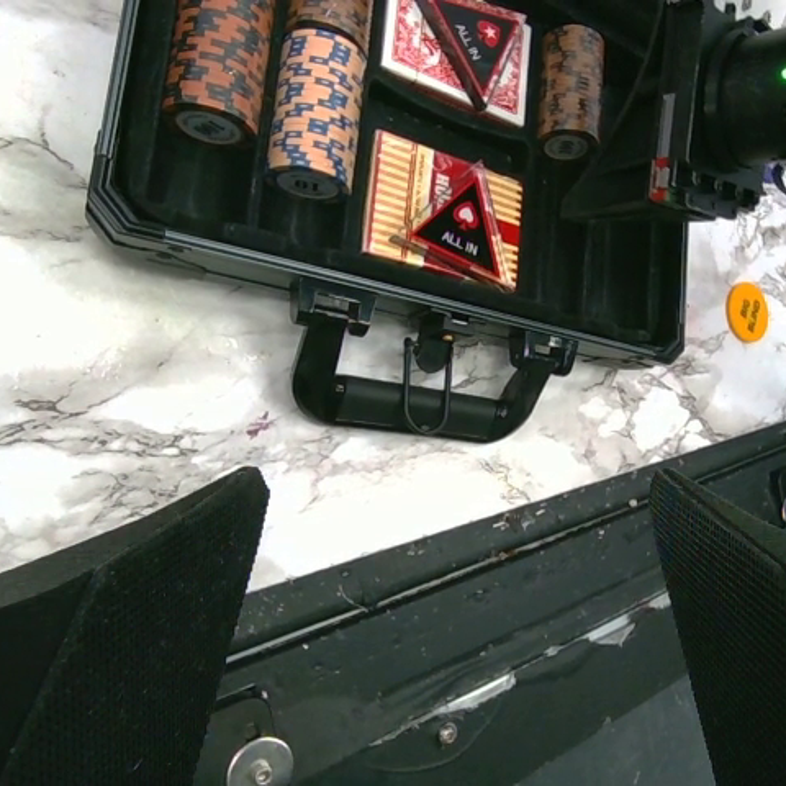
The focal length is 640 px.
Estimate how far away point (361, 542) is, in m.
0.332
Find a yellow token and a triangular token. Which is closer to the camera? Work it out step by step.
Yellow token: at (747, 307), depth ≈ 51.6 cm
Triangular token: at (477, 33), depth ≈ 35.2 cm
Comparison: 35.2 < 51.6
Answer: triangular token
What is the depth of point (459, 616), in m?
0.361
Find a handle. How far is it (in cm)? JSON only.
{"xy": [339, 400], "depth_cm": 31.0}
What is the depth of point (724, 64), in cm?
28.8
